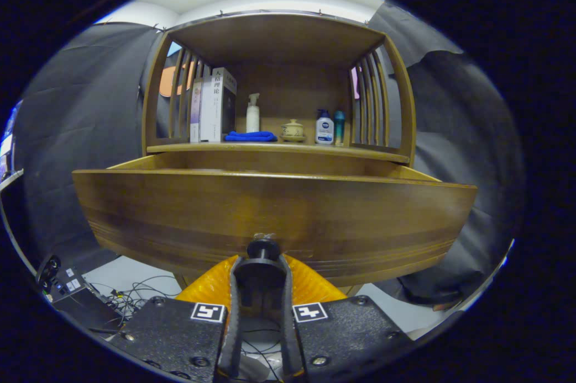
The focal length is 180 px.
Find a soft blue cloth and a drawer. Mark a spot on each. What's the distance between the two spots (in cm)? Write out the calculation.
Soft blue cloth: at (255, 136), depth ≈ 48.6 cm
Drawer: at (360, 215), depth ≈ 12.8 cm
Offset across the image ≈ 21.7 cm
Depth offset = 48.6 - 12.8 = 35.8 cm
Straight-line distance = sqrt(offset across the image^2 + depth offset^2) = sqrt(21.7^2 + 35.8^2) = 41.9 cm
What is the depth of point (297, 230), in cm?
13.6
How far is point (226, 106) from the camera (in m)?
0.492
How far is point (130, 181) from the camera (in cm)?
13.2
